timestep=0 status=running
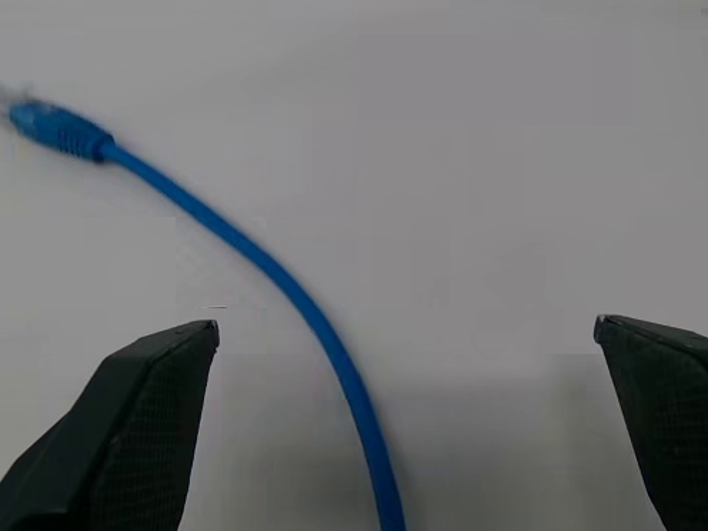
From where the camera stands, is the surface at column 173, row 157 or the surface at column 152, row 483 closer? surface at column 152, row 483
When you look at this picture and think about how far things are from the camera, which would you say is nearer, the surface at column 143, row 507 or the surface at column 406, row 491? surface at column 143, row 507
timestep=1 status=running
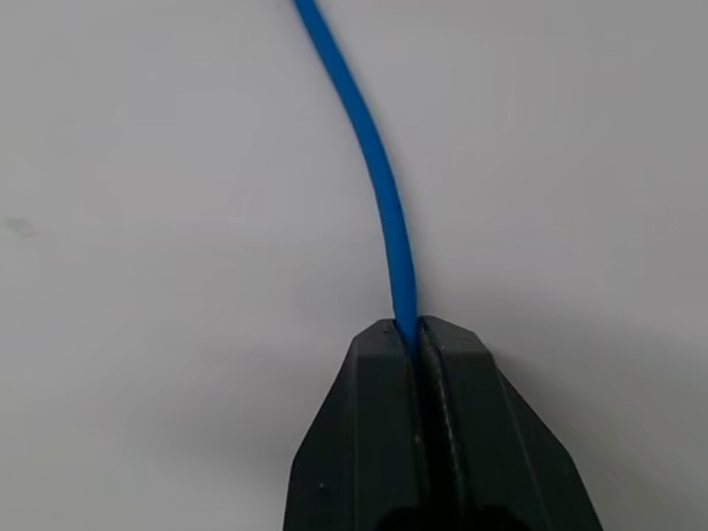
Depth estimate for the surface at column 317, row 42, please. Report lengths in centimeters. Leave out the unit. 11.6
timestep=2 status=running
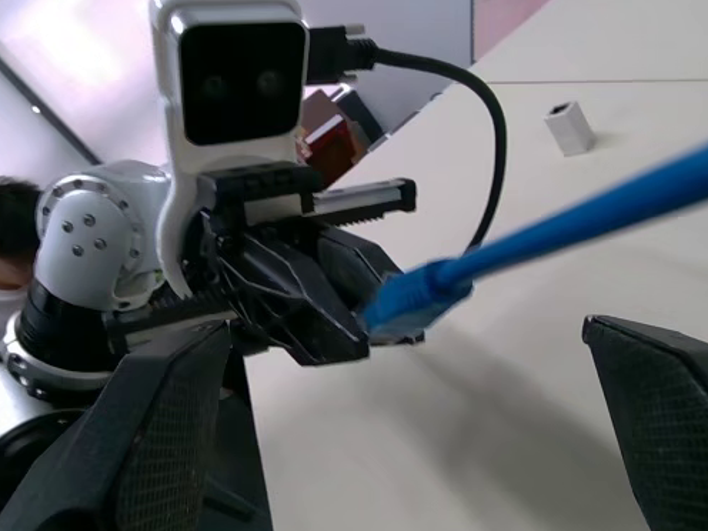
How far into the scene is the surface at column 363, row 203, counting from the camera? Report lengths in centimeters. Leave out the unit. 21.5
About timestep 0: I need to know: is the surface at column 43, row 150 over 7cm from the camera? yes
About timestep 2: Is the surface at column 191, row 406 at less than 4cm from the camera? no
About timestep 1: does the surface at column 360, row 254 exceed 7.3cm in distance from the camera yes
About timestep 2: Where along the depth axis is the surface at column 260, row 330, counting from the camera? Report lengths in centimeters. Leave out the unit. 15.9
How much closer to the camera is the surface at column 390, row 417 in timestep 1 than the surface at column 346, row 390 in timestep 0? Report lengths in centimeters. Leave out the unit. 6.1
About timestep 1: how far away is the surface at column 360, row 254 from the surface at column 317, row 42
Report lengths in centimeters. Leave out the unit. 4.6
